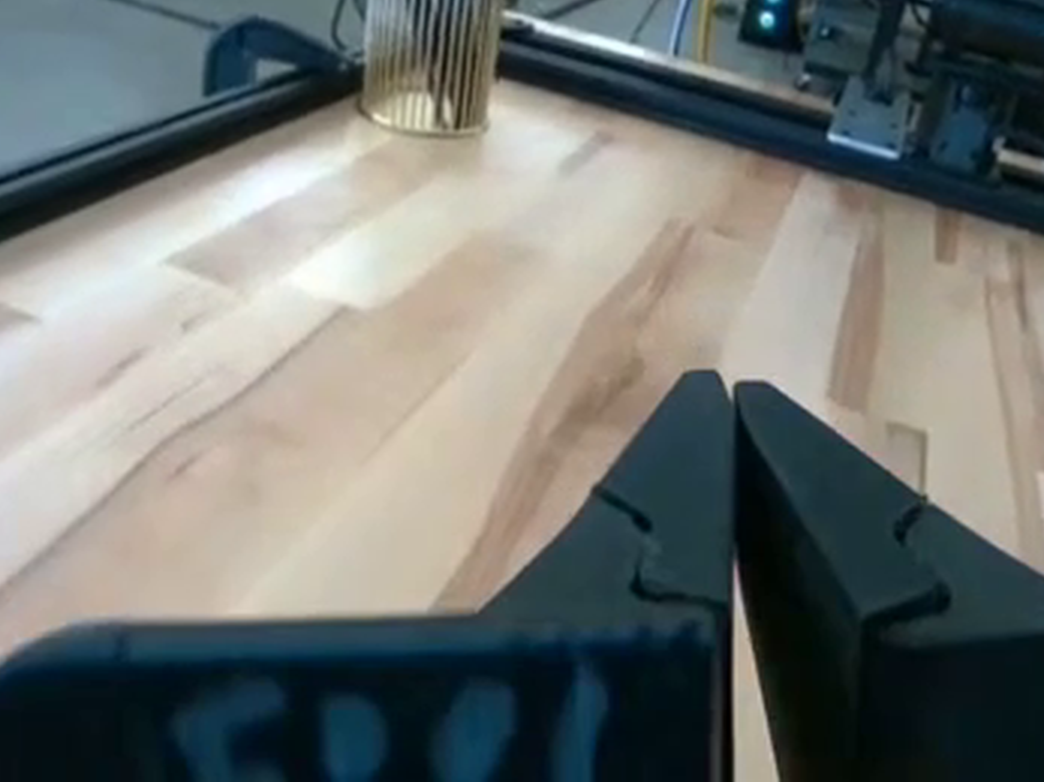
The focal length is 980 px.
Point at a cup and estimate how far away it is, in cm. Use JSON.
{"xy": [434, 16], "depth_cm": 54.4}
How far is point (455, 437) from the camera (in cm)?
32.7
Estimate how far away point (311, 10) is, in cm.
361.0
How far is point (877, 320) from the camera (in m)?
0.471
